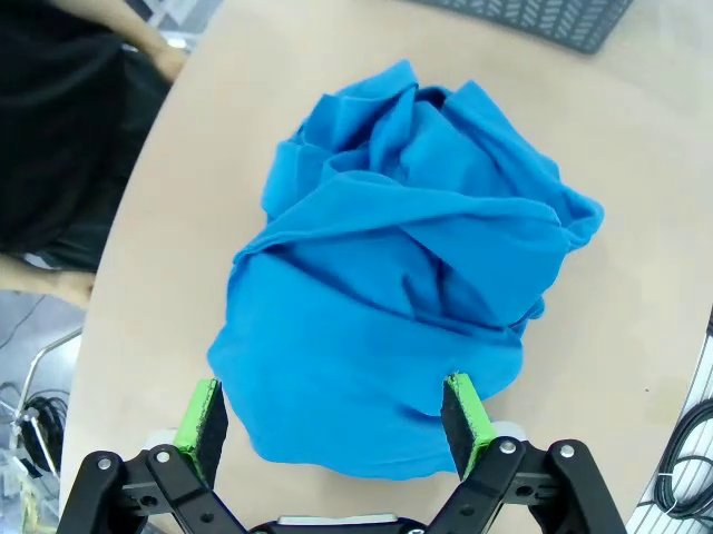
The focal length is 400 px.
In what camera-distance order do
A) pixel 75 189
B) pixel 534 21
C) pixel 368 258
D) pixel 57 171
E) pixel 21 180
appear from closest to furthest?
pixel 368 258 < pixel 534 21 < pixel 21 180 < pixel 57 171 < pixel 75 189

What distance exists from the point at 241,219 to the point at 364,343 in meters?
0.206

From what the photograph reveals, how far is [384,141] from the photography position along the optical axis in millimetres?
242

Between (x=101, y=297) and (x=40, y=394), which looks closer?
(x=101, y=297)

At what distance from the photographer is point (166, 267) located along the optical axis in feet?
1.178

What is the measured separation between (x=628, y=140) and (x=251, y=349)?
0.363 m

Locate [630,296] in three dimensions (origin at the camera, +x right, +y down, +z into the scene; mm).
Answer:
(233, 24, 292)

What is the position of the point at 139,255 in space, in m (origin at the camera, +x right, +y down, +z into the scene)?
(-0.219, -0.013, 0.366)

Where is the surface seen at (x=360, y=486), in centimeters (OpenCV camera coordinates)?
(0.2, 18.7, 31.2)

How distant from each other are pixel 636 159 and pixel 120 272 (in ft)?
1.690

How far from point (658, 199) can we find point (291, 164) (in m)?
0.322

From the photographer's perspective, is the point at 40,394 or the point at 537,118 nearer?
the point at 537,118

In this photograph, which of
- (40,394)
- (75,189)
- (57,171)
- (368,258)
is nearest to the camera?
(368,258)

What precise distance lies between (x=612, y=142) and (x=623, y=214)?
0.221ft

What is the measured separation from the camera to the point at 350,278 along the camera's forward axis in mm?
196

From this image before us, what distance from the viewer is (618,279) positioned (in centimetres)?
29.5

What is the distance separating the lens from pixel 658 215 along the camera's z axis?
0.293 metres

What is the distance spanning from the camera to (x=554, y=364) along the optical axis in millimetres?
298

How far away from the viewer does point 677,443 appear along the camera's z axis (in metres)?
0.378

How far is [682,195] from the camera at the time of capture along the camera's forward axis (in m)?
0.289

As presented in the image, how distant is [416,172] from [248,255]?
0.364ft

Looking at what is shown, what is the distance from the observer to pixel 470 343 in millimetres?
186
